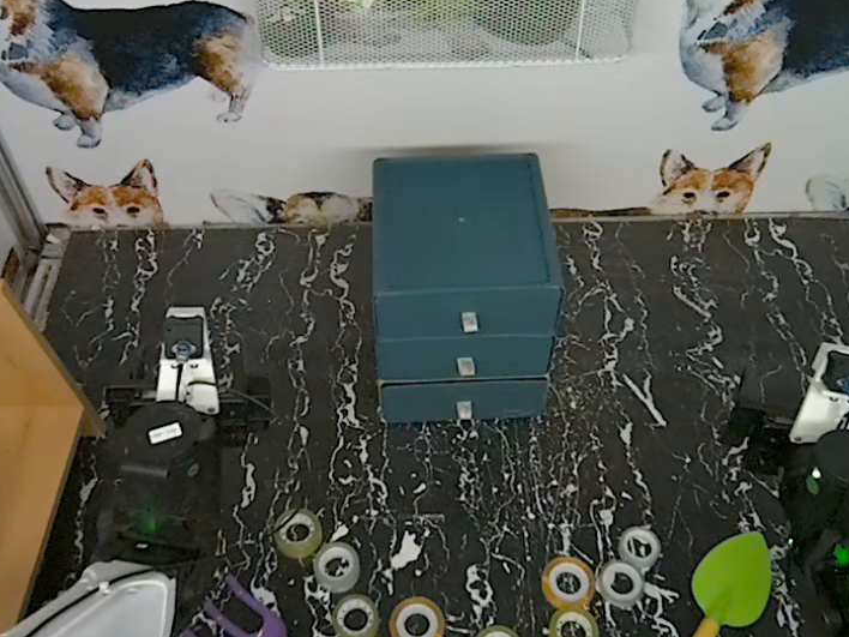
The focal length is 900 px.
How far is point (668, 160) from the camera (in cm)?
121.6
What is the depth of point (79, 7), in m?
1.02
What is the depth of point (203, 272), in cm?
119.8
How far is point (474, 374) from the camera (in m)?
0.94
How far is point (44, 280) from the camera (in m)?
1.22
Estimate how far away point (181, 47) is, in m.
1.06
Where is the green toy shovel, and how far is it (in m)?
(732, 586), 0.914 m
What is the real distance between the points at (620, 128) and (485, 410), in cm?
42.9
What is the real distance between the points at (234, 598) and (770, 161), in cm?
88.6
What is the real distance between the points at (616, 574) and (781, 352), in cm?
37.2
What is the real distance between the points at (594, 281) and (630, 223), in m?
0.13
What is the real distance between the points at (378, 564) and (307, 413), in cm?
20.8
